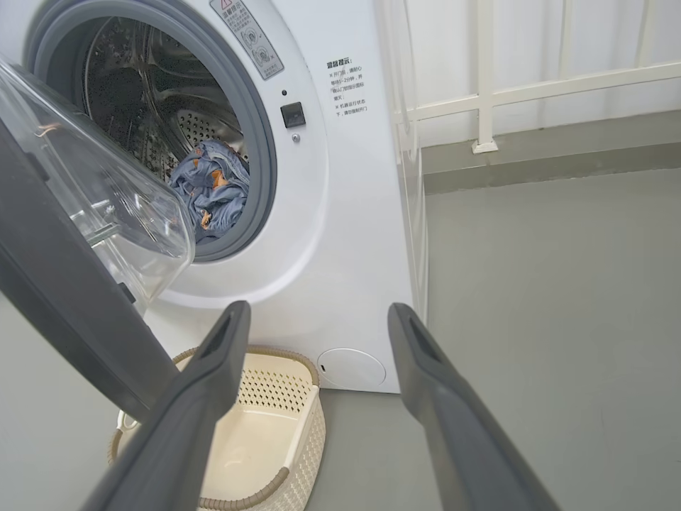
### Who's farther from the camera here, the spot at pixel 620,352 or the spot at pixel 233,96?
the spot at pixel 620,352

### Who's farther from the camera here, the spot at pixel 433,272 or the spot at pixel 547,469?
the spot at pixel 433,272

### Work out how far the spot at pixel 233,96 is from the spot at pixel 433,272. In m, please.
0.570 m

### If you measured straight from the spot at pixel 547,469 to the spot at pixel 269,214 with a ruler, what would you get (m)?
0.444 m

### Find the distance between the spot at pixel 670,389 and the spot at pixel 620,352. In m, please.
0.073 m

### the depth at the spot at pixel 670,389 (m)?
0.464 m

